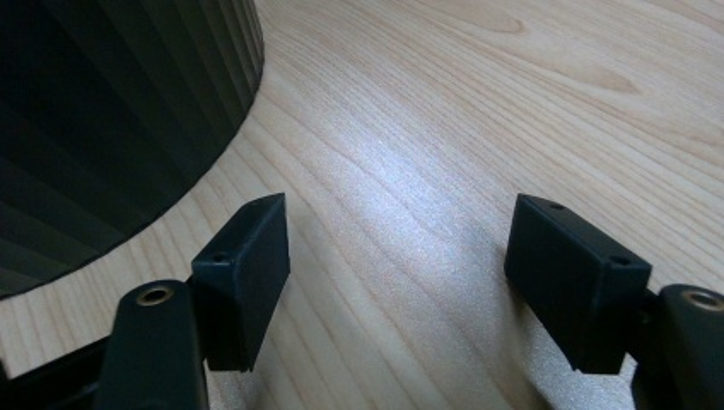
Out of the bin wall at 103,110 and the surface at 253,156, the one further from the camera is the surface at 253,156.
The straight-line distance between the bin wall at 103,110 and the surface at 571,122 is 5.6 inches.
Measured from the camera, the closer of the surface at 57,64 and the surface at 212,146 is the surface at 57,64.
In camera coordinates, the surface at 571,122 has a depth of 5.1 inches.
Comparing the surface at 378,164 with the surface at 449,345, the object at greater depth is the surface at 378,164.
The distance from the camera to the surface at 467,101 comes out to 5.5 inches.
